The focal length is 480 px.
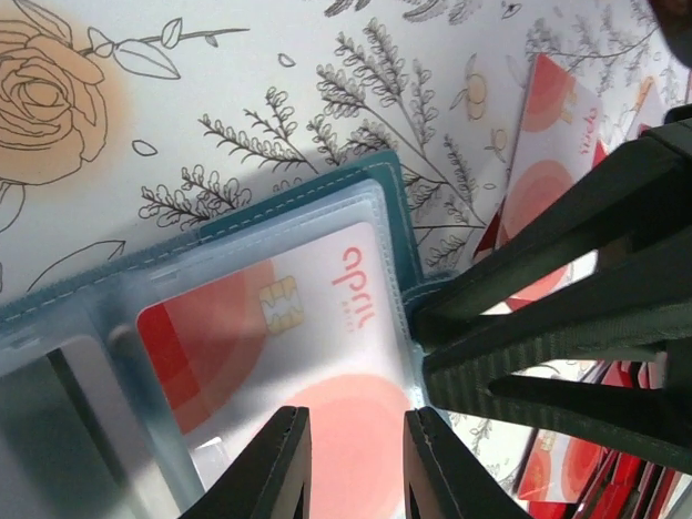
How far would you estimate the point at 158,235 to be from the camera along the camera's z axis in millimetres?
97

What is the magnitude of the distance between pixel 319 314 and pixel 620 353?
94mm

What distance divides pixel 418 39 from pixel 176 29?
0.067 meters

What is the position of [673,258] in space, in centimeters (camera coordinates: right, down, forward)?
(6.6, 0.0, 9.5)

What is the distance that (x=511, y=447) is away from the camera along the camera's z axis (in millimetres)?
199

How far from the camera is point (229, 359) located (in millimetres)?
99

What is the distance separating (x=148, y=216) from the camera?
9.5 cm

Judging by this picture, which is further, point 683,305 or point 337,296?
point 337,296

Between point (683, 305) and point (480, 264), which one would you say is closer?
point (683, 305)

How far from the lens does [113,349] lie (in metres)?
0.087

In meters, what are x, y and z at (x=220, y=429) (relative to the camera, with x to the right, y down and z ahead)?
(-0.026, 0.036, 0.100)

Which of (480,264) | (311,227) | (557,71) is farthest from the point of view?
(557,71)

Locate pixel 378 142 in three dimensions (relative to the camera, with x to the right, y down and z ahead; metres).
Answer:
(0.009, -0.031, 0.128)

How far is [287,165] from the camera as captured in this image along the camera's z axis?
4.42 inches

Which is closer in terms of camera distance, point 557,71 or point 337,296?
point 337,296

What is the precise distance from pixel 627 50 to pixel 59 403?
23.9cm

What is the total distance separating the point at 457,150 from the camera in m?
0.148

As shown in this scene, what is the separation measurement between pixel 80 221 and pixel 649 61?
0.244 metres

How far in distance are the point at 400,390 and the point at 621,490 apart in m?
0.229

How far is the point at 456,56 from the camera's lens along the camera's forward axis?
14.0 cm

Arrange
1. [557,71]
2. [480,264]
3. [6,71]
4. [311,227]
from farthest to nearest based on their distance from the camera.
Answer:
[557,71] → [480,264] → [311,227] → [6,71]

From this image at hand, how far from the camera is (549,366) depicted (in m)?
0.207

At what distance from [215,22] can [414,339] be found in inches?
3.62
